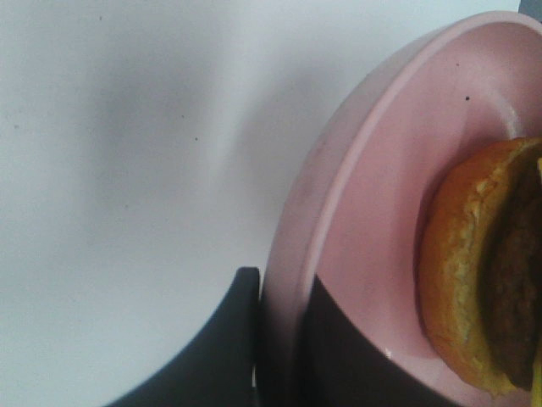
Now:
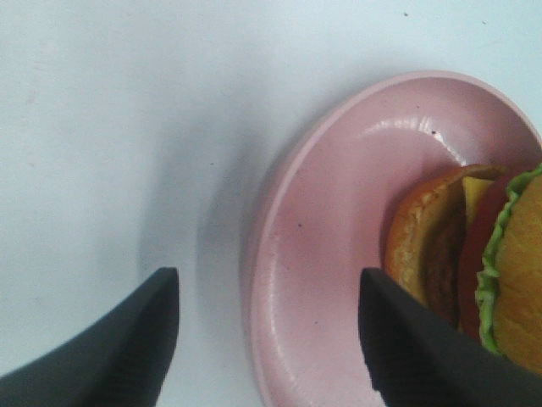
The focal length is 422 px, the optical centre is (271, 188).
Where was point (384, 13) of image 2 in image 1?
out of view
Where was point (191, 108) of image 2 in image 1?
out of view
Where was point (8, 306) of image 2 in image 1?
out of view
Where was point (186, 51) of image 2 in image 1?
out of view
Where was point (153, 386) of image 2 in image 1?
on the gripper
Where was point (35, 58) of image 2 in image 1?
out of view
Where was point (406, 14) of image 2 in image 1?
out of view
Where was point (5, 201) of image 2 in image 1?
out of view
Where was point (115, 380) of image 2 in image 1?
on the gripper
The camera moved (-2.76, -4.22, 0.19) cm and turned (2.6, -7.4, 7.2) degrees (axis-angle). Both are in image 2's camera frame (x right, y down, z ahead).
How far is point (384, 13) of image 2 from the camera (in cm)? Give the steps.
Match in image 1: out of view, so can't triangulate
Depth ≈ 21.8 cm
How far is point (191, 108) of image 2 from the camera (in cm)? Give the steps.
Match in image 1: out of view, so can't triangulate
Depth ≈ 17.2 cm
